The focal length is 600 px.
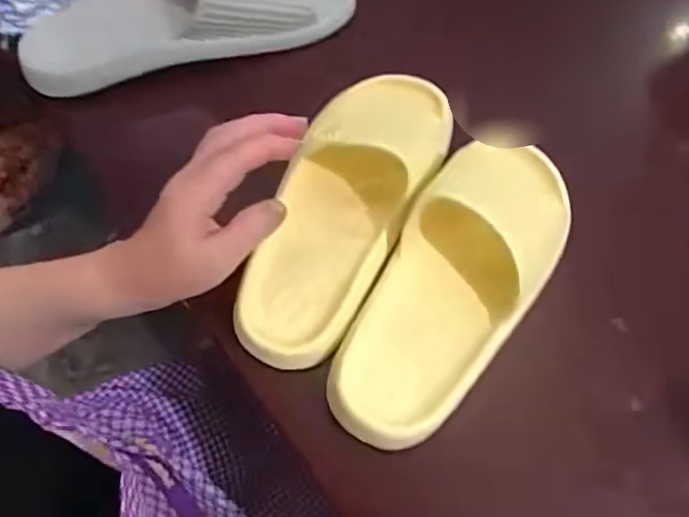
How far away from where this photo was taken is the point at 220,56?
51.5 centimetres

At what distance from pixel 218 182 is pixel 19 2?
353 mm

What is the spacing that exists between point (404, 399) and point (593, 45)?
60.0cm

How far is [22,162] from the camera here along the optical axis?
787 millimetres

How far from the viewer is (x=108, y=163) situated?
85.5cm

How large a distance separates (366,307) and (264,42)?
0.26 meters

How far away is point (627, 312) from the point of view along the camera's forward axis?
0.51 meters

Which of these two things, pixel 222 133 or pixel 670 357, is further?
pixel 670 357

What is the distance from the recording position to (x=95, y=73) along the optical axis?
49.6 cm

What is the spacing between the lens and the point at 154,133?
1.770 feet

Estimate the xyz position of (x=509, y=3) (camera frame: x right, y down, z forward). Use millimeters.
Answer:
(185, -287, 674)

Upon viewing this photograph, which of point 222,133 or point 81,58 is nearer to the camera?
point 222,133

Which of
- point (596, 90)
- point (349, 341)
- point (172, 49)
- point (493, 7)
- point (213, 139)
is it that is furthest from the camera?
point (596, 90)

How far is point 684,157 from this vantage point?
46.9 cm

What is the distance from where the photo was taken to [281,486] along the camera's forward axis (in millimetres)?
596

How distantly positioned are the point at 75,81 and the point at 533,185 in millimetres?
376

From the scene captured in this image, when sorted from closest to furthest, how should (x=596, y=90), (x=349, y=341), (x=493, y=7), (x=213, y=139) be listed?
(x=213, y=139), (x=349, y=341), (x=493, y=7), (x=596, y=90)

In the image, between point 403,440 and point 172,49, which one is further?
point 172,49

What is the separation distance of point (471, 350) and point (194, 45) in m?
0.33

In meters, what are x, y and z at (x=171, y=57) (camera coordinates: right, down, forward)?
(-0.144, -0.167, 0.498)

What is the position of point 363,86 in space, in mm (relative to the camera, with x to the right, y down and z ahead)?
(15, -140, 488)

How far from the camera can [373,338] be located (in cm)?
40.1

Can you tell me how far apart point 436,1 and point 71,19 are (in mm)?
375
